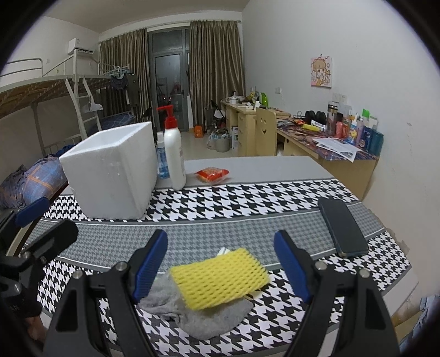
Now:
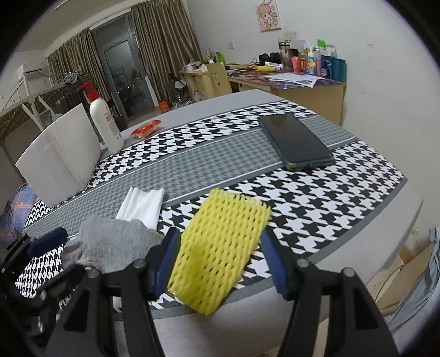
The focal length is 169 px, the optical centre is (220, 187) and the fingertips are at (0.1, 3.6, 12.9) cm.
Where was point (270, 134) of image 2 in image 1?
[329, 221]
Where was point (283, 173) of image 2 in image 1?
[335, 258]
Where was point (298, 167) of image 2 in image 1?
[346, 256]
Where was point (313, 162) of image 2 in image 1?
[356, 253]
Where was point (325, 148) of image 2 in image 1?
[364, 240]
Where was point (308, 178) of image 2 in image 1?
[350, 264]
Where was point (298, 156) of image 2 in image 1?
[348, 247]
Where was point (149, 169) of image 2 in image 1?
[226, 227]
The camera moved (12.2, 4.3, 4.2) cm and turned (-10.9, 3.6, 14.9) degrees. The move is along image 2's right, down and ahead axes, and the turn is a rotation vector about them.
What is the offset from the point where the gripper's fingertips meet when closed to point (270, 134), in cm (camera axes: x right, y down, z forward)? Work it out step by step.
Match in image 1: (329, 221)
Lens distortion: too large to triangulate
Depth ≈ 25.0 cm
Right of the camera ≈ 7.9 cm
Down from the camera ≈ -8.3 cm
From the fingertips = (right, down, depth) - fingertips = (7.9, -8.3, 25.0) - (0.1, 3.6, 12.9) = (7.8, -11.9, 12.1) cm
Is that point where the fingertips would close? no
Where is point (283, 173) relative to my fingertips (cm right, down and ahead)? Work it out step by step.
Match in image 1: (335, 258)
Lens distortion: too large to triangulate
Depth ≈ 20.3 cm
Right of the camera ≈ 7.9 cm
Down from the camera ≈ -1.7 cm
From the fingertips = (right, down, depth) - fingertips = (7.9, -1.7, 20.3) - (0.1, 3.6, 12.9) = (7.8, -5.3, 7.4) cm
Is that point where the fingertips would close? no
